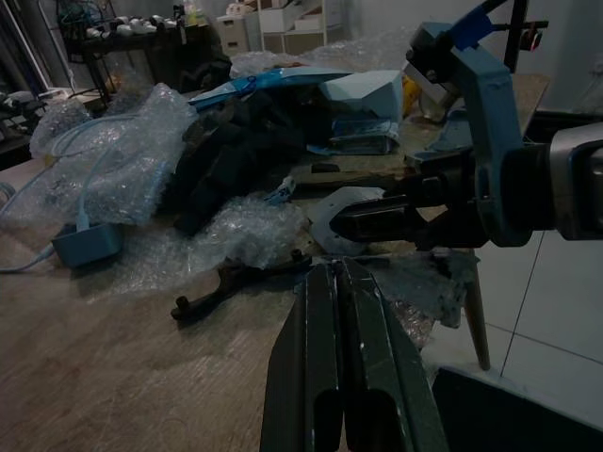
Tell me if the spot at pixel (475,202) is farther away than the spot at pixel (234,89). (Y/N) N
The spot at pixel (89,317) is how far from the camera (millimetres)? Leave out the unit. 260
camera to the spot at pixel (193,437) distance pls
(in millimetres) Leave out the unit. 181
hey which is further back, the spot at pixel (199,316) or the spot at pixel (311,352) spot at pixel (199,316)
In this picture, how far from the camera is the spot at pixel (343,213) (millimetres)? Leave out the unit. 273
